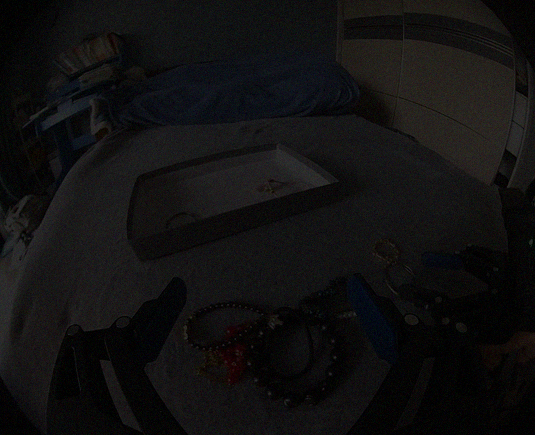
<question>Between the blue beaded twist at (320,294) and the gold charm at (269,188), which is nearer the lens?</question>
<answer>The nearer one is the blue beaded twist.</answer>
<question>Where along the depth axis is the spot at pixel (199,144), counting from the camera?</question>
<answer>The depth is 20.6 inches.</answer>
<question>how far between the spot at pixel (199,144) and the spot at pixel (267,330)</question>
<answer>Approximately 20.3 inches.</answer>
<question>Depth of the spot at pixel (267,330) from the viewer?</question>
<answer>The spot at pixel (267,330) sits about 5.9 inches away.</answer>
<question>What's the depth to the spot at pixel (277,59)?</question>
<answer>Roughly 36.8 inches from the viewpoint.</answer>
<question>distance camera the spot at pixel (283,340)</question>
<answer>The depth is 6.0 inches.</answer>
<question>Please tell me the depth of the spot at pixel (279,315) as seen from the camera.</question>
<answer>About 6.2 inches from the camera.</answer>
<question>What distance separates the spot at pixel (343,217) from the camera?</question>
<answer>11.1 inches or so.</answer>
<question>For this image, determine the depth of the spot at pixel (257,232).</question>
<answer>10.1 inches from the camera.</answer>
